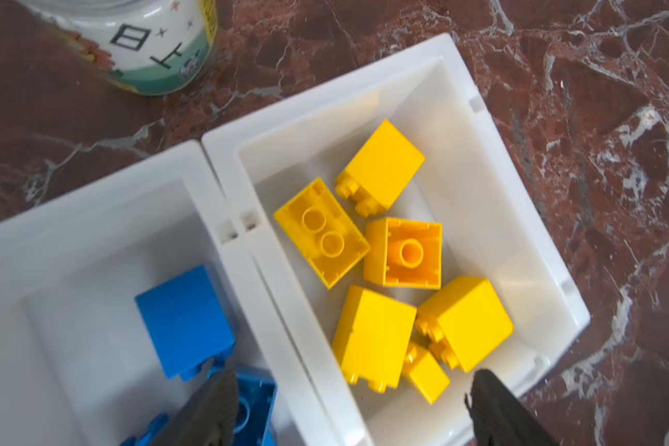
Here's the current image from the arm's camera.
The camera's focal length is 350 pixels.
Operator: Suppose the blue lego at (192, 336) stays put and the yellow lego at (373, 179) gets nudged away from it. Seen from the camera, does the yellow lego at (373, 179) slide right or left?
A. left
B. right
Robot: B. right
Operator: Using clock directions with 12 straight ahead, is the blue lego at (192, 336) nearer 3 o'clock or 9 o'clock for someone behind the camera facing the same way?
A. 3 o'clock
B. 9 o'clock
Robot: B. 9 o'clock
